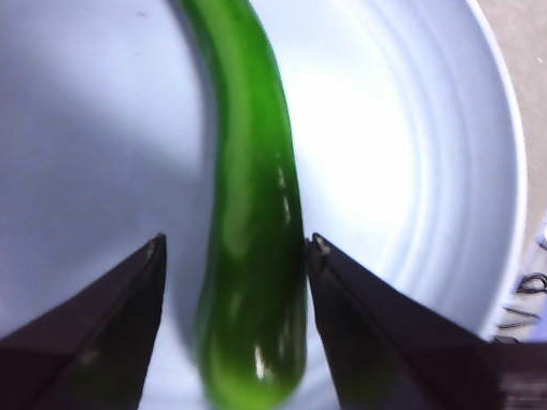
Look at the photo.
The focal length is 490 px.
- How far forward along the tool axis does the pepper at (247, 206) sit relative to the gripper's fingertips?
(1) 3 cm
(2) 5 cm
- 1
